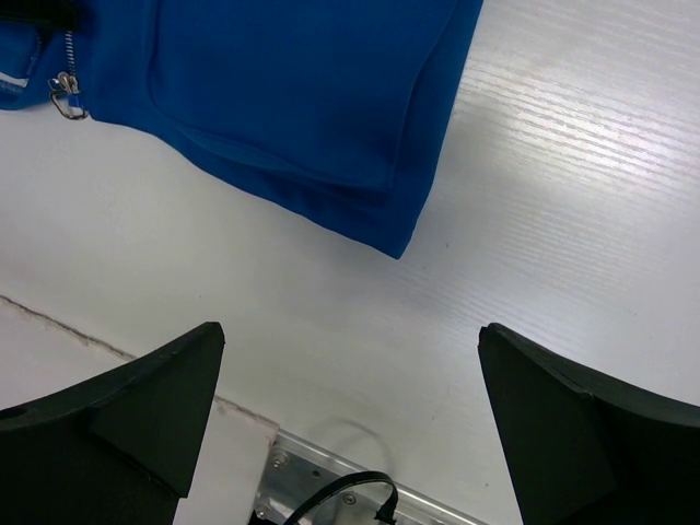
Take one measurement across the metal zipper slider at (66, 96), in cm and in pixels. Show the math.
Actual span ~ 3.1 cm
Opposite edges: (59, 73), (73, 119)
Apparent span = sqrt((73 - 59)**2 + (119 - 73)**2) = 48 px
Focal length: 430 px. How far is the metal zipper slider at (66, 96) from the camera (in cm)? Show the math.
Depth = focal length * actual span / apparent span = 430 * 3.1 / 48 = 27.8 cm
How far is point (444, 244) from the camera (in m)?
0.26
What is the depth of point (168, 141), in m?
0.28
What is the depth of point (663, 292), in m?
0.24
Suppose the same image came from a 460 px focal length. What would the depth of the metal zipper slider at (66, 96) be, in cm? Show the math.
Depth = focal length * actual span / apparent span = 460 * 3.1 / 48 = 29.7 cm
